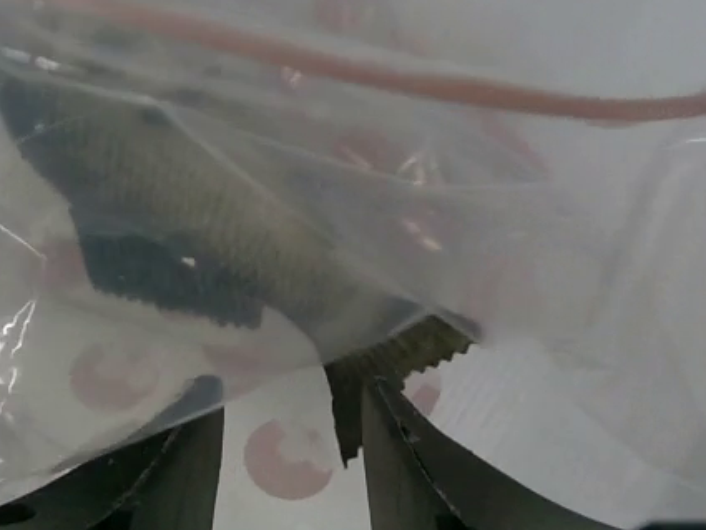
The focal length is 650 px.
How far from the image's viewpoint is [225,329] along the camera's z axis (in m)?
0.241

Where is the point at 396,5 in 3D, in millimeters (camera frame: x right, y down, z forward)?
(15, -94, 244)

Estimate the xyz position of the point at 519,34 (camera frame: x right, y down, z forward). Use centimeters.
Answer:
(6.0, -8.4, 24.5)

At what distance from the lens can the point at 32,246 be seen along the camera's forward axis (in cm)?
23.8

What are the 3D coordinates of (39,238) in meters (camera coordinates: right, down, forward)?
(-0.118, -0.010, 0.238)

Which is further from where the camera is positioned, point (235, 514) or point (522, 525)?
point (235, 514)

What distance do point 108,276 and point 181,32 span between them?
0.094 metres

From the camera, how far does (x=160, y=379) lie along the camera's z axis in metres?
0.243

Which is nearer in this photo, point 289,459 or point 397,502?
point 397,502

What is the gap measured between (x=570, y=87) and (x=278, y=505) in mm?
193

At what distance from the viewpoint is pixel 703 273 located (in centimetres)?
25.0

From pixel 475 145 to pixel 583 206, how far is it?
4.6 centimetres

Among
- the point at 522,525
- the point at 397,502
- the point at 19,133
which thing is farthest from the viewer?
the point at 19,133

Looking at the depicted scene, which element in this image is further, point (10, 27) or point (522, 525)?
point (10, 27)

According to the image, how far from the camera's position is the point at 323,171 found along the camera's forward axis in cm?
24.4

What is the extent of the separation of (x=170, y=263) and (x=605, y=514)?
0.193 meters

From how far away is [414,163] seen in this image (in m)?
0.245

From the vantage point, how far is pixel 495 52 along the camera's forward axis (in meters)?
0.245

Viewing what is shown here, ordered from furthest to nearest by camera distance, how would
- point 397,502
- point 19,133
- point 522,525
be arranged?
point 19,133 → point 397,502 → point 522,525

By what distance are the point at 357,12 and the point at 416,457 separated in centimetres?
19.1

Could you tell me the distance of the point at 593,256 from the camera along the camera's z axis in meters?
0.249

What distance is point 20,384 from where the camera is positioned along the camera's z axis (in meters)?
0.240

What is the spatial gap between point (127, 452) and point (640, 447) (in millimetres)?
219
